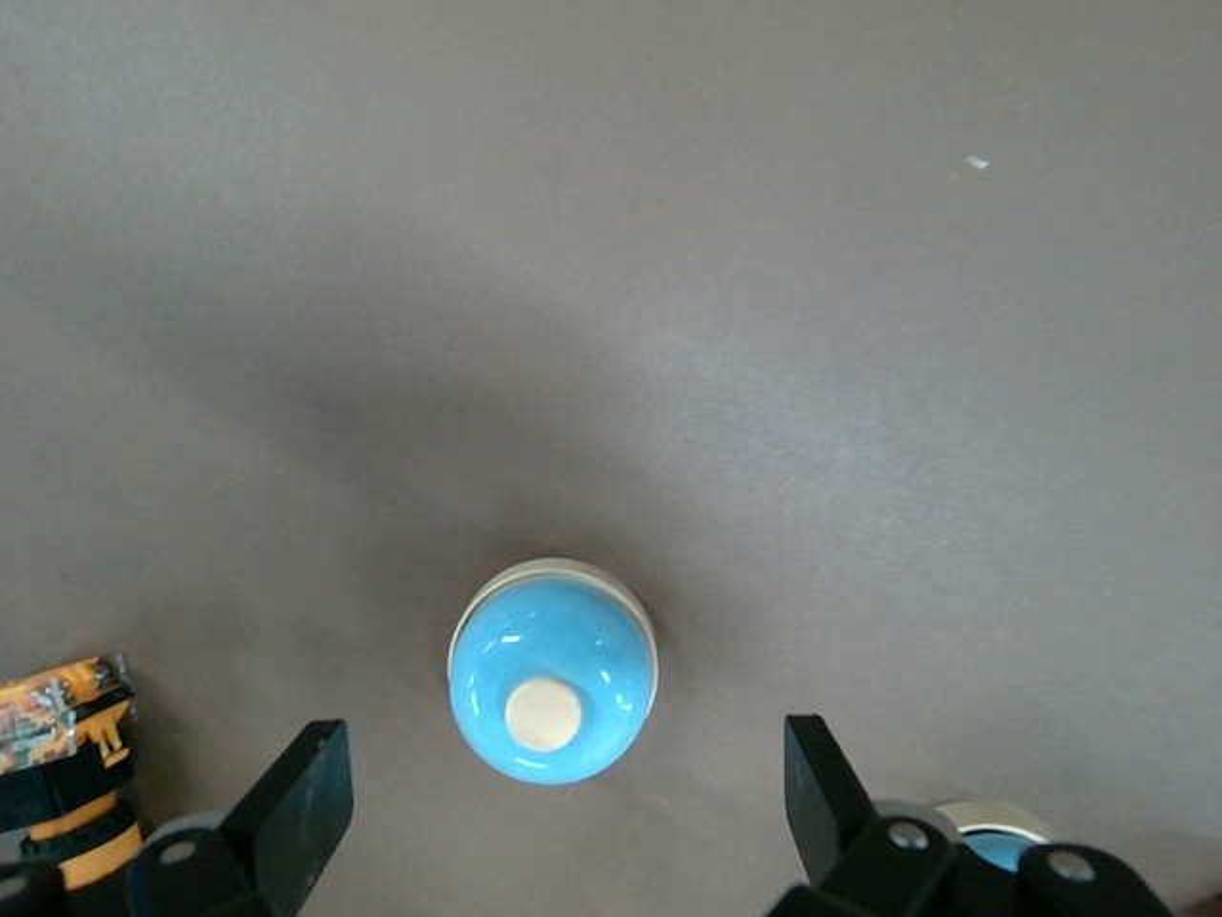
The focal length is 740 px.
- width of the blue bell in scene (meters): 0.06
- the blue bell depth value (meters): 0.20
